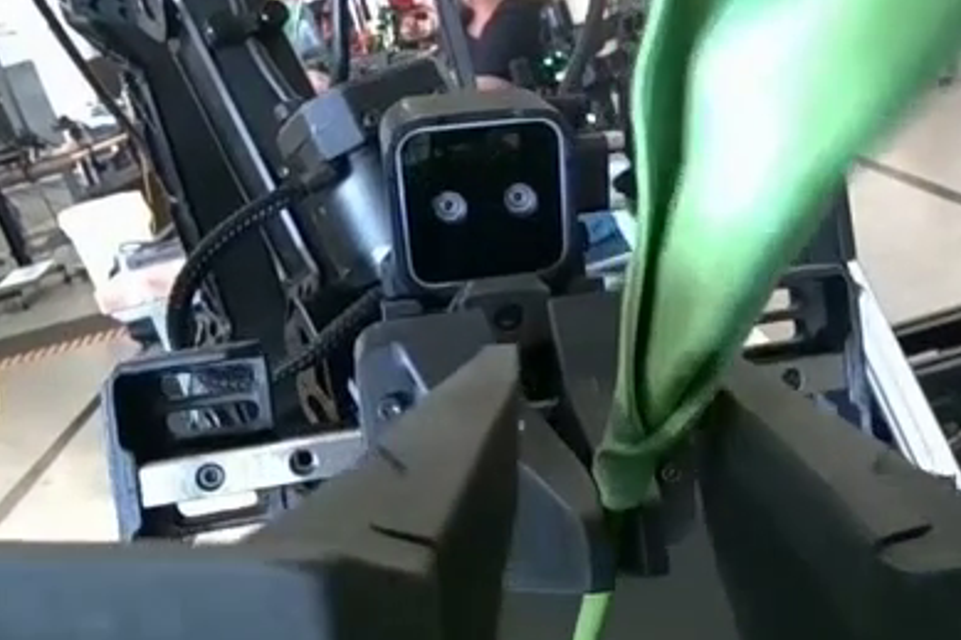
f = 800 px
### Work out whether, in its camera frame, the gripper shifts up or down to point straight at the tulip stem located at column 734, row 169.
up

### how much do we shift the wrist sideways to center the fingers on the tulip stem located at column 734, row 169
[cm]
0.6 centimetres right

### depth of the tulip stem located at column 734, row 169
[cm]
6.8 centimetres

